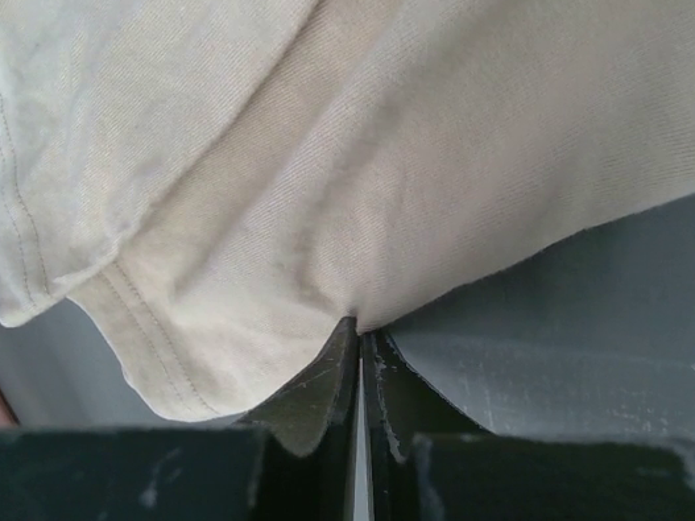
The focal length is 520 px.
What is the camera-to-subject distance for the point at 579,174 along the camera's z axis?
9.5cm

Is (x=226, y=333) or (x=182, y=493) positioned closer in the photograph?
(x=182, y=493)

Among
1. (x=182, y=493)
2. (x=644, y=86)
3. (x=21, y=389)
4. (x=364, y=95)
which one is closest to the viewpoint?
(x=182, y=493)

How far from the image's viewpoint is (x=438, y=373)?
0.141 m

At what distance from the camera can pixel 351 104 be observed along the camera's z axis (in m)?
0.111

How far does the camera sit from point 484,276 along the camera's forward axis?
11.9 cm

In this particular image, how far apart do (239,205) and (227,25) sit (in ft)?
0.154

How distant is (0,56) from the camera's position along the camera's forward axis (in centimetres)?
18.2

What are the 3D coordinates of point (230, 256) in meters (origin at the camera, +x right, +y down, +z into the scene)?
(-0.034, -0.001, 0.154)

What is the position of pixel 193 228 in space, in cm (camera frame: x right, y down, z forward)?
(-4.7, -1.0, 16.0)

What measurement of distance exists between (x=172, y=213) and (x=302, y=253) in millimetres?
48

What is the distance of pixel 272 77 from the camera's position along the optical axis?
0.123 meters

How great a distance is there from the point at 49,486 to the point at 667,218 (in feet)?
0.331

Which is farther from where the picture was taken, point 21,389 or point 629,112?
point 21,389

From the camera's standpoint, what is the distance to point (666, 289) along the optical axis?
99 mm

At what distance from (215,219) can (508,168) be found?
0.290 ft

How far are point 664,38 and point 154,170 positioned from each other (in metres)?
0.128

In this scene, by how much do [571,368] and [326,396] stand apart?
2.52 inches

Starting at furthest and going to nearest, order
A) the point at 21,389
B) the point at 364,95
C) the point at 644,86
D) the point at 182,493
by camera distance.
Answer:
1. the point at 21,389
2. the point at 364,95
3. the point at 644,86
4. the point at 182,493

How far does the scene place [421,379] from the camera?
0.318 feet

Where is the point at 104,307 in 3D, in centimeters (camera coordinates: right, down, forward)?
(-8.8, 1.7, 19.1)

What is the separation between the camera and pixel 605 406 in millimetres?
118

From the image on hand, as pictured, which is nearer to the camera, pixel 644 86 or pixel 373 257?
pixel 644 86
